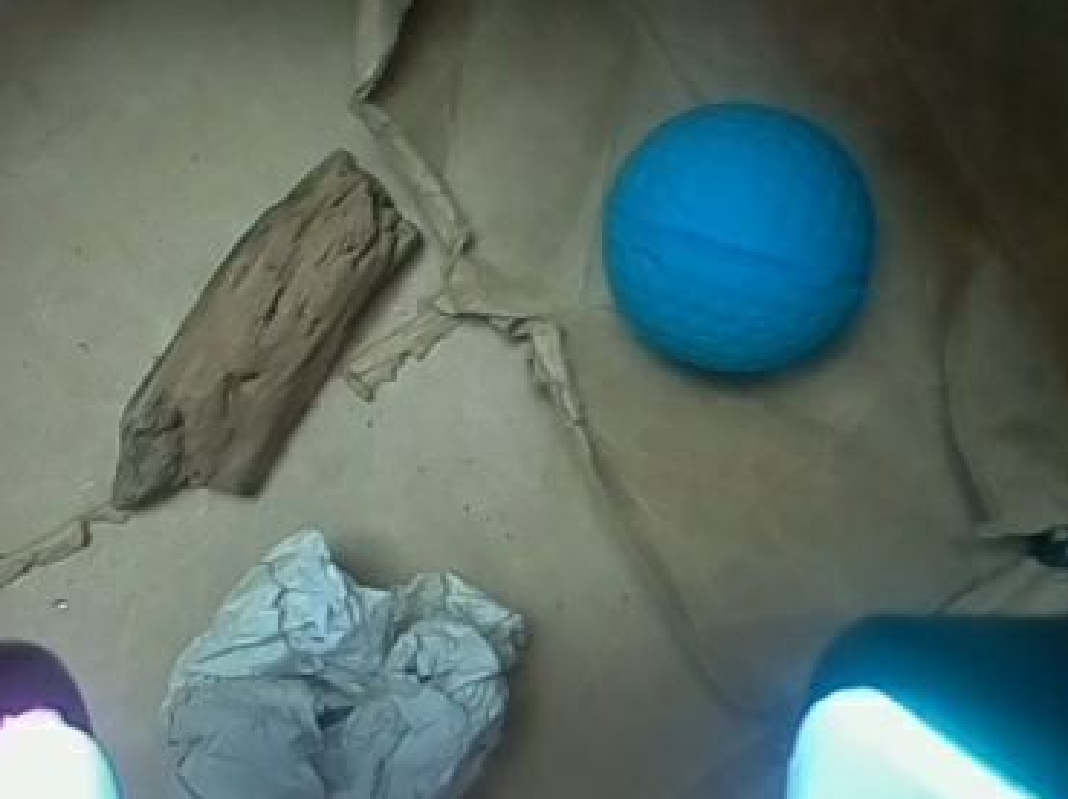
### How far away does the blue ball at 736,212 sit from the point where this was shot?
13.5 centimeters

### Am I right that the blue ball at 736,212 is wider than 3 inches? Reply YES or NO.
NO

